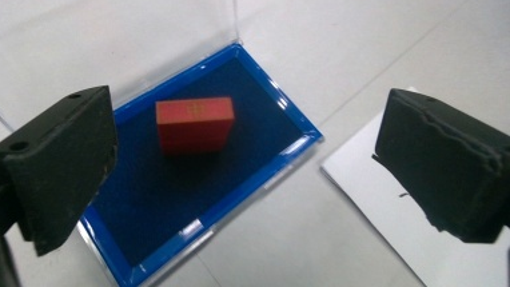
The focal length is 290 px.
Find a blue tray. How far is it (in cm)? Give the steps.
Position in the image: (167, 196)
Endpoints: (87, 232), (271, 80)
Size in pixels = √((271 - 87)² + (232 - 80)²) = 239 px
Actual size ≈ 13.2 cm
Distance = focal length × actual size / size in pixels = 290 × 13.2 / 239 = 16.0 cm
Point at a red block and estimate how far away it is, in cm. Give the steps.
Position in the image: (194, 120)
Endpoints: (158, 128), (233, 123)
Size in pixels = √((233 - 158)² + (128 - 123)²) = 75 px
Actual size ≈ 3.3 cm
Distance = focal length × actual size / size in pixels = 290 × 3.3 / 75 = 12.8 cm
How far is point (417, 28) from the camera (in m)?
0.25
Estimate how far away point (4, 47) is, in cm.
18.4
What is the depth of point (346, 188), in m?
0.18
